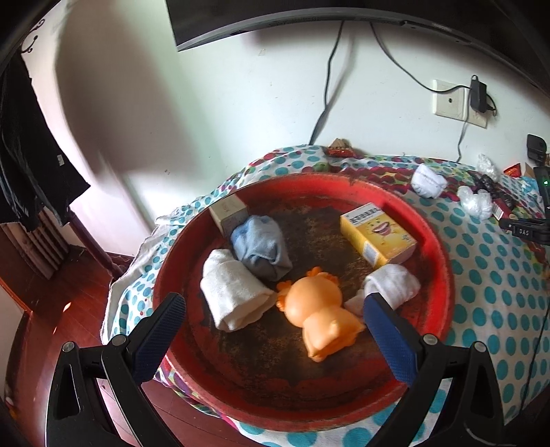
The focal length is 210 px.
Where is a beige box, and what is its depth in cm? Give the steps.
Location: (229, 211)
Edge pixels: (216, 224), (246, 206)
Size in the image = √((246 − 216)² + (224 − 206)²) = 35 px
True size ≈ 4.5 cm
Depth = focal length × true size ÷ size in the image = 210 × 4.5 ÷ 35 = 27.0 cm
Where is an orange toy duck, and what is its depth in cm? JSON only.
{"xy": [316, 309], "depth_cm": 16.0}
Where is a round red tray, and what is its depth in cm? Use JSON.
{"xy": [443, 272], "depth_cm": 15.8}
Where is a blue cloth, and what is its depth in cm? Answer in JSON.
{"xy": [261, 246], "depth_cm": 20.5}
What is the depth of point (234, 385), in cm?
15.3
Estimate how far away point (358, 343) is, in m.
0.166
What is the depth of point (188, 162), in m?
0.559
